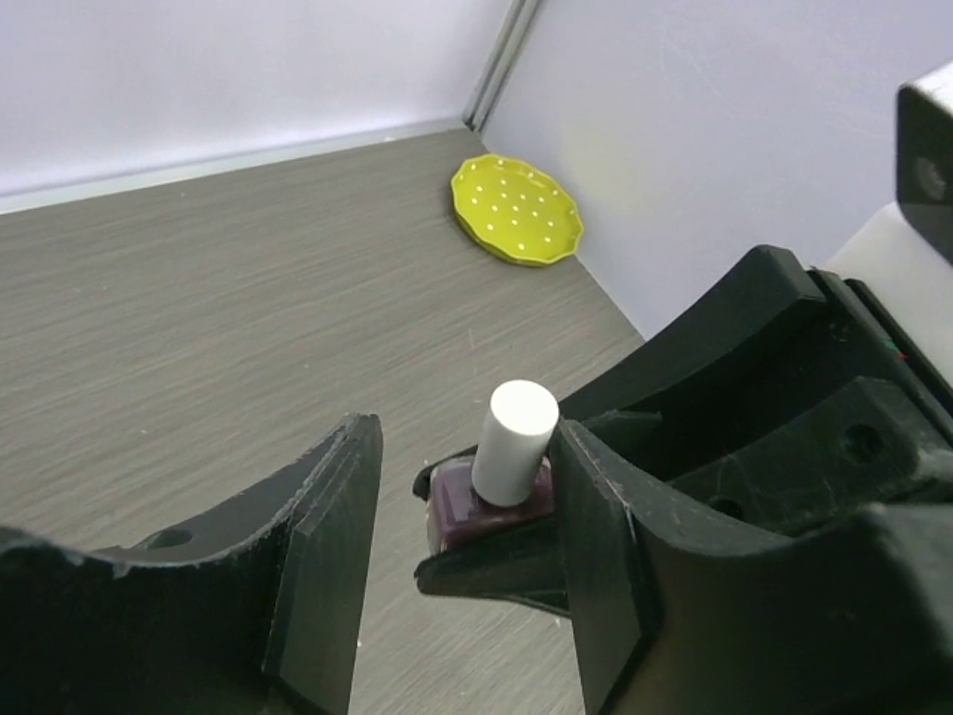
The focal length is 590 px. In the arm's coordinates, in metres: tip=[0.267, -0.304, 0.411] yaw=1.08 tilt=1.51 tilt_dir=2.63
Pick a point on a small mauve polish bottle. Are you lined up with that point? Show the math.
Small mauve polish bottle: at (484, 492)
Where the gripper would land if lowered vertically: (448, 453)
Offset right in the picture ~ 0.007 m
Offset up in the picture ~ -0.013 m
Picture right, in the arm's axes = (cos(yaw), sin(yaw)) = (cos(1.08), sin(1.08)) = (0.471, 0.882)
Picture up, in the arm's axes = (-sin(yaw), cos(yaw)) = (-0.882, 0.471)
Move = offset right * picture right + offset up * picture up = 0.007 * (0.471, 0.882) + (-0.013) * (-0.882, 0.471) = (0.015, 0.000) m
Target = tip + move = (0.267, -0.304) + (0.015, 0.000) = (0.282, -0.304) m
Distance to move = sqrt(0.015**2 + 0.000**2) = 0.015 m
Lined up (within 0.02 m)? 0.015 < 0.02, so yes
